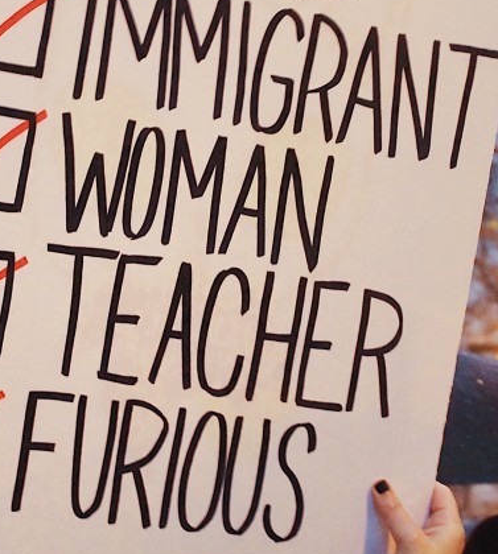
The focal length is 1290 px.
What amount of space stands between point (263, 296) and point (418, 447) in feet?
0.96

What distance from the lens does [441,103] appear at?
70.9 inches

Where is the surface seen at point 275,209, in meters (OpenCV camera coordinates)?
(0.04, -0.09, 1.73)

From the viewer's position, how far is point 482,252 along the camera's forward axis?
1575 centimetres

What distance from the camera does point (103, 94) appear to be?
5.51ft

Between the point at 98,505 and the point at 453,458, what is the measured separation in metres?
0.80

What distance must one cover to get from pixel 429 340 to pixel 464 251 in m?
0.13

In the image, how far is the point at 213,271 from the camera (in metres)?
1.70

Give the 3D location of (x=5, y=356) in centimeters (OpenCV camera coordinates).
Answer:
(-30, 10, 163)

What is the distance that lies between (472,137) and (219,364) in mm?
485

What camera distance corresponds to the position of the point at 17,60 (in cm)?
164

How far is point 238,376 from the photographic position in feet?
5.58

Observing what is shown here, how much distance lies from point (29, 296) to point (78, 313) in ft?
0.21

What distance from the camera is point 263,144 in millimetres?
1735

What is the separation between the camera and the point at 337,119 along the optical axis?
1.77 m

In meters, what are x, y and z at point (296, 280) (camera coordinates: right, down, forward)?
(0.06, 0.00, 1.72)

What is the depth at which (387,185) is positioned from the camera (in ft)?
5.81

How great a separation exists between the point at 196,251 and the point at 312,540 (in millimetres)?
410
